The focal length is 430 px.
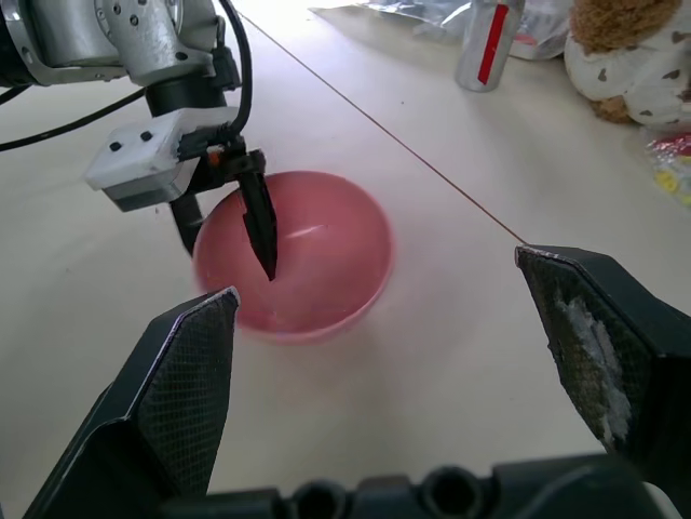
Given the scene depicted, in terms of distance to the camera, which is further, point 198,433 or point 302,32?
point 302,32

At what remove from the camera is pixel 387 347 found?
27.8cm

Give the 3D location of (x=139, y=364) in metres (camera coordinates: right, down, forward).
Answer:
(-0.032, 0.017, 0.068)

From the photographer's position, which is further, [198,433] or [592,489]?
[198,433]

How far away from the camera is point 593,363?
0.072 metres

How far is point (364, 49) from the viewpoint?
19.97 inches

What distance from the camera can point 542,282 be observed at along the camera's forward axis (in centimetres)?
8.9

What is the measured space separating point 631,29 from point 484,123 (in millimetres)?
141

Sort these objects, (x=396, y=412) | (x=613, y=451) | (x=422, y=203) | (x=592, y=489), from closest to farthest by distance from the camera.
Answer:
(x=592, y=489) < (x=613, y=451) < (x=396, y=412) < (x=422, y=203)

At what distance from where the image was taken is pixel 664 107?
39.1 cm

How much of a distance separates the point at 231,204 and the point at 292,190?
0.143 ft

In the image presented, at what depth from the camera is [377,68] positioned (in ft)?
1.586

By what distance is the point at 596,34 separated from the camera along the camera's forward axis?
390 millimetres

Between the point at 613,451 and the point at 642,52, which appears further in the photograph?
the point at 642,52

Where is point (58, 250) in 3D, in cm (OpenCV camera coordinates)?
(-21.7, -0.7, 32.6)

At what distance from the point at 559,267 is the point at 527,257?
1.6 cm

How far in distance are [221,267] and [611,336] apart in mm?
242

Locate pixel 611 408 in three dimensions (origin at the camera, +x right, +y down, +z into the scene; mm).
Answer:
(44, 24, 67)

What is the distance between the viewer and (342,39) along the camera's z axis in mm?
519

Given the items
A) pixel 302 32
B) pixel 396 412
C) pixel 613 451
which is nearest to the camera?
pixel 613 451

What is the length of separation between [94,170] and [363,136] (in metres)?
0.269

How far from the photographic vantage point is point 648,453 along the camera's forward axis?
6.1 cm

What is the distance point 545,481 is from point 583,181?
1.366 feet
